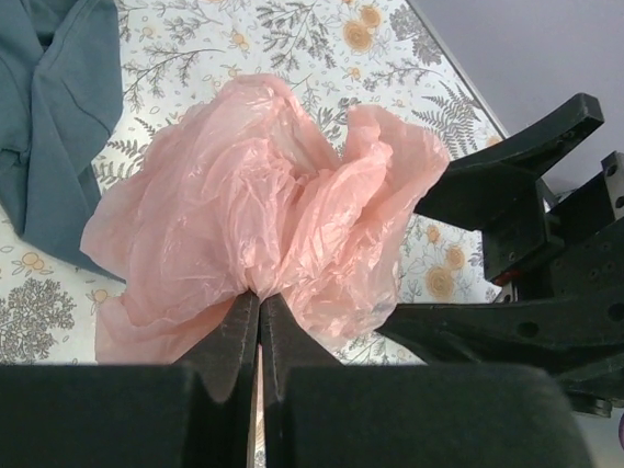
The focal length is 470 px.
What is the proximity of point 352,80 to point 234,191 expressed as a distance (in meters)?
0.445

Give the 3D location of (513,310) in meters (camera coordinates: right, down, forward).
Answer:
(0.086, 0.033, 0.210)

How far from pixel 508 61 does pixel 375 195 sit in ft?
1.977

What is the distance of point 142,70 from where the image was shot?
42.2 centimetres

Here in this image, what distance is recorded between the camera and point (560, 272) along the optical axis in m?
0.233

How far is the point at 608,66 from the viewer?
593 mm

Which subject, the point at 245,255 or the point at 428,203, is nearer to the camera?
the point at 245,255

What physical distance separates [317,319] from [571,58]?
611 mm

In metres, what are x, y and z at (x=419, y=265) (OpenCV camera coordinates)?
(0.115, 0.035, 0.527)

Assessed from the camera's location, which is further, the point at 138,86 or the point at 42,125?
the point at 138,86

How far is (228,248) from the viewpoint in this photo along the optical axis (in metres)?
0.132

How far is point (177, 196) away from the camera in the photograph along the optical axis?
141 mm

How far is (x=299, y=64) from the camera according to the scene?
1.681 ft

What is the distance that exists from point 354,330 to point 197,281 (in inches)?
2.27

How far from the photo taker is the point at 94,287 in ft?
1.183

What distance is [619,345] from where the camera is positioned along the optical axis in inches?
7.14

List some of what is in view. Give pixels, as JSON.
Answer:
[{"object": "film", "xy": [269, 200]}]

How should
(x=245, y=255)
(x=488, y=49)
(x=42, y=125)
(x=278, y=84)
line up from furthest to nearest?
(x=488, y=49) → (x=42, y=125) → (x=278, y=84) → (x=245, y=255)
